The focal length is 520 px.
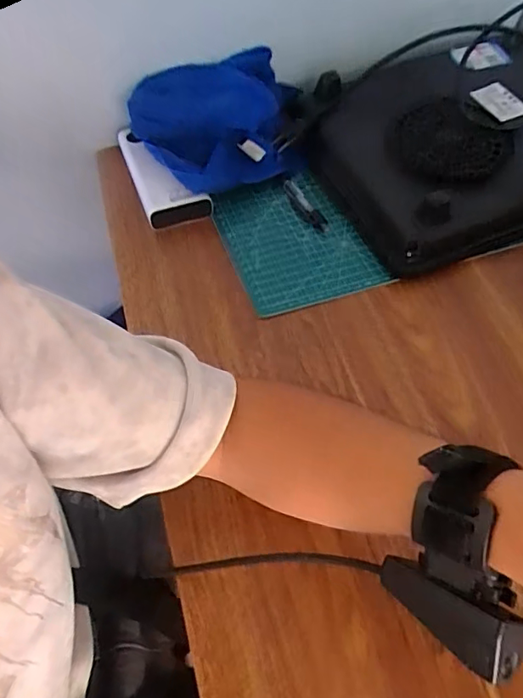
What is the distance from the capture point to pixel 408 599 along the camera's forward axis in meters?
0.266

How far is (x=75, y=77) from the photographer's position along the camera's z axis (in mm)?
650

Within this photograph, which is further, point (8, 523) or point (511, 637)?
point (8, 523)

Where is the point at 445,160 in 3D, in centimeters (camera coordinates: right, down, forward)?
(18.7, -19.1, 53.2)

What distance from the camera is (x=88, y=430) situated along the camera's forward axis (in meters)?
0.286

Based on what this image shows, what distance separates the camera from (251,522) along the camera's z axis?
384mm

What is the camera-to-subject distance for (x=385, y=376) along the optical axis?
1.481 feet

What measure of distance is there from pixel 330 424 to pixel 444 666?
0.596 ft

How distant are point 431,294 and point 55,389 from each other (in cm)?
34.1

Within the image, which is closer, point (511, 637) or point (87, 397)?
point (511, 637)

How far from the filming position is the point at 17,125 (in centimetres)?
73.2

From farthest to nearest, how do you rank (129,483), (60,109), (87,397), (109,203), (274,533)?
(60,109) > (109,203) > (274,533) > (129,483) > (87,397)

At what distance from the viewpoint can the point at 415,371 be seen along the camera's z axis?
44.9 centimetres

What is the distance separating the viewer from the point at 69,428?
282 millimetres

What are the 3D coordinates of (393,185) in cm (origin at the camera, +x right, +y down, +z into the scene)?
(13.9, -17.2, 55.2)

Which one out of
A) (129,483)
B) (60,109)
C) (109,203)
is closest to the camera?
(129,483)

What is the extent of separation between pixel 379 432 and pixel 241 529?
0.151m

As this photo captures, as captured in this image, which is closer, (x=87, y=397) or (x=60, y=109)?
(x=87, y=397)

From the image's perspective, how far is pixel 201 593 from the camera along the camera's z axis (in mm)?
352

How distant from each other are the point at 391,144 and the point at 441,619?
44.7 cm

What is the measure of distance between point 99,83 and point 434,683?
69.0 centimetres

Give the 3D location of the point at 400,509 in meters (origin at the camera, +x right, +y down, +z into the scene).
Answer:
(0.074, 0.085, 0.277)
